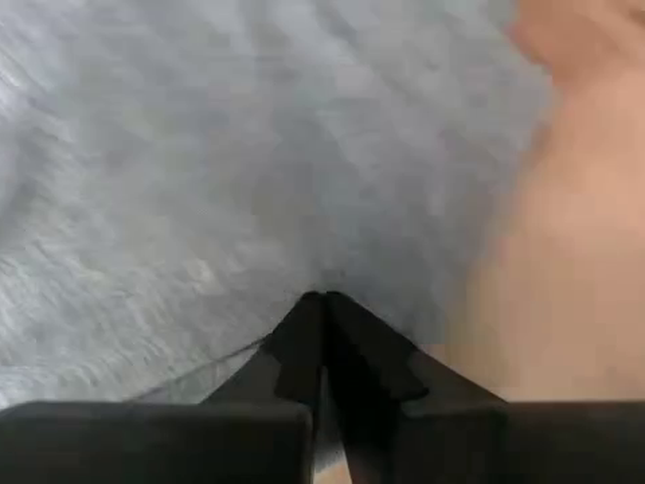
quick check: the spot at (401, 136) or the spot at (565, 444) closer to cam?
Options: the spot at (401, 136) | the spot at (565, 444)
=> the spot at (565, 444)
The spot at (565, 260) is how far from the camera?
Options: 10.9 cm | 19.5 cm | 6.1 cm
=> 10.9 cm
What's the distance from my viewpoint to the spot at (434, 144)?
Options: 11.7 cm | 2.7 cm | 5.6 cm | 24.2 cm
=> 11.7 cm
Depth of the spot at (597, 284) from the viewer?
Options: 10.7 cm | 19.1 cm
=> 10.7 cm
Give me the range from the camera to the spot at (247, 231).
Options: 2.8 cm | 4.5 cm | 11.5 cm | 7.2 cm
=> 11.5 cm
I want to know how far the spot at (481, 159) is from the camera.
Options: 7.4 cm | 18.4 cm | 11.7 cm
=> 11.7 cm
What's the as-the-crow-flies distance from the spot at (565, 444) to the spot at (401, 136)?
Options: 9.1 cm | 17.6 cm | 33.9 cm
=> 9.1 cm
